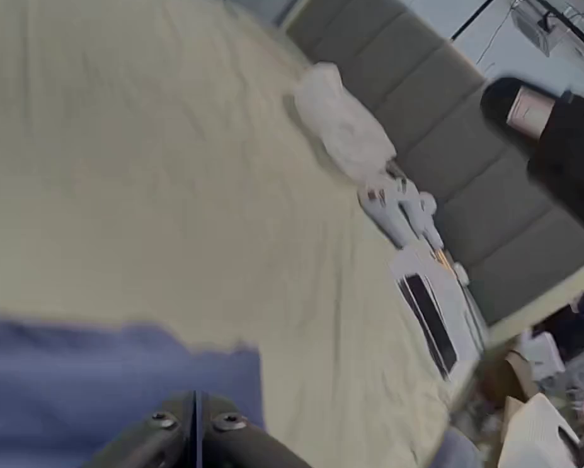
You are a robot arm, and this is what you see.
which farther the surface at (346, 390) or the surface at (68, 340):
the surface at (346, 390)
the surface at (276, 116) depth value:
586 millimeters
camera depth of the surface at (349, 462):
267 millimeters
distance camera to the surface at (211, 111):
442 millimeters
the surface at (29, 9) distance from lens:
307 millimeters
distance camera to the surface at (455, 455):
328 millimeters
line length the surface at (68, 340) to the surface at (455, 455):
399 millimeters
